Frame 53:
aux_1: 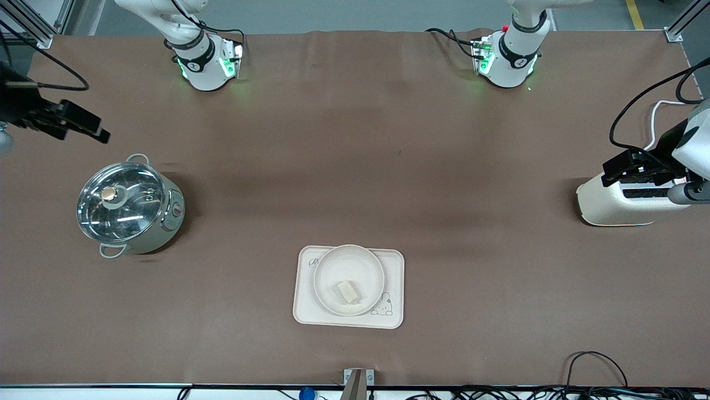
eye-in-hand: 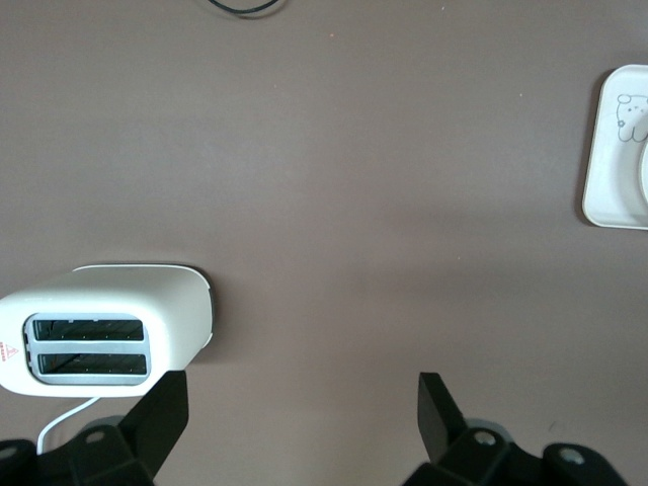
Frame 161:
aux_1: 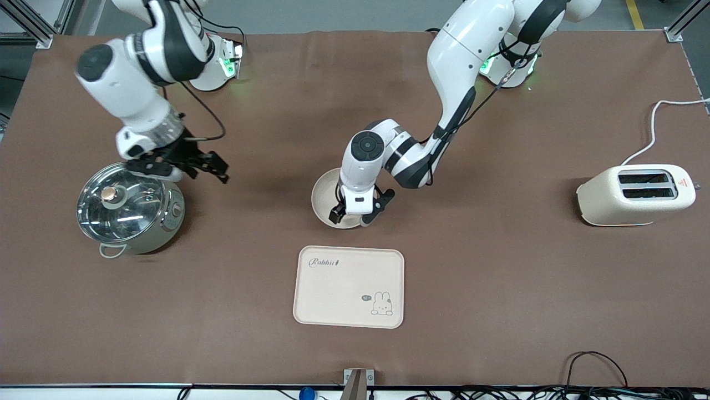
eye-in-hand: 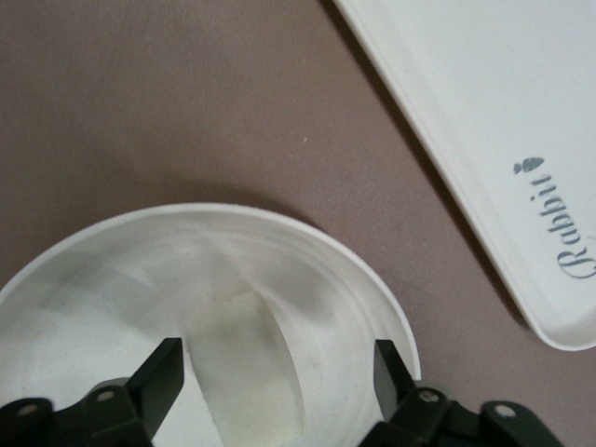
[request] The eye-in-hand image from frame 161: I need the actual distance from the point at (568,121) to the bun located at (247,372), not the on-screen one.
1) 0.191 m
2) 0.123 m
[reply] 1
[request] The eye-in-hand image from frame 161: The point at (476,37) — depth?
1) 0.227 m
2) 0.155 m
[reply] 2
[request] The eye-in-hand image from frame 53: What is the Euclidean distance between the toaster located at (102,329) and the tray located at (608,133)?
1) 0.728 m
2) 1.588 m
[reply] 1
